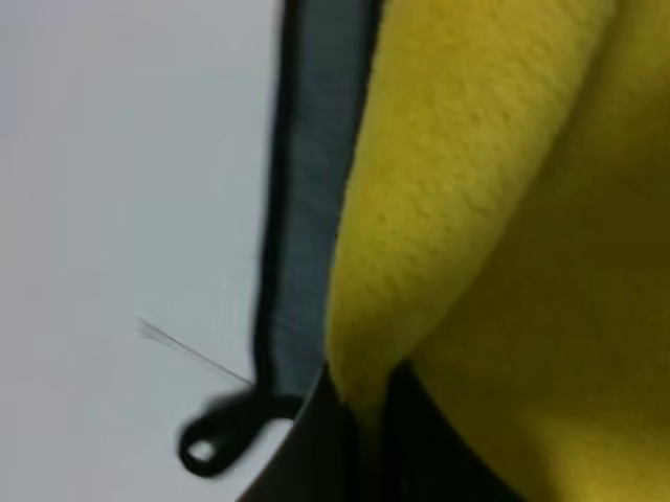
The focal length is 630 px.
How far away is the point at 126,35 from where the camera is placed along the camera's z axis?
241 millimetres

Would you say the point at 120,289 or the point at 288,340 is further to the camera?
the point at 120,289

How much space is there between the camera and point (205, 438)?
23.3 cm

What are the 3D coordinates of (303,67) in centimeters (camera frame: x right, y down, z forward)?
(-1.0, -5.7, 20.4)

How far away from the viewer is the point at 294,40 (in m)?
0.204

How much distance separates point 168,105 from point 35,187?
0.081m

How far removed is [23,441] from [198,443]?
10.4cm

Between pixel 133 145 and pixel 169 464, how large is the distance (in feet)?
0.398

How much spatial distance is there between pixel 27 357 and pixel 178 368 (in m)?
0.089

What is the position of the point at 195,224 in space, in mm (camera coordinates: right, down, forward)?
(-50, -8, 229)

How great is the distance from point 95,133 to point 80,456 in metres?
0.133

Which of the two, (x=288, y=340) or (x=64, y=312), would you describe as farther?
(x=64, y=312)

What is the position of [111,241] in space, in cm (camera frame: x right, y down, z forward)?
(-8.7, -0.2, 25.1)

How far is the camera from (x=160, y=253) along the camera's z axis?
0.783ft

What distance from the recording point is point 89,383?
26.2 centimetres

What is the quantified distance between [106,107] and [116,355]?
0.097m

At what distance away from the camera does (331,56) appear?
19.8cm

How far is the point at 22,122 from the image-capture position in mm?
274

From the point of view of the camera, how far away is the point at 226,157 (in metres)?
0.221

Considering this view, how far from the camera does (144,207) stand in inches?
9.50

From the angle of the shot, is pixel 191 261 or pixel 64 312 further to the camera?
pixel 64 312
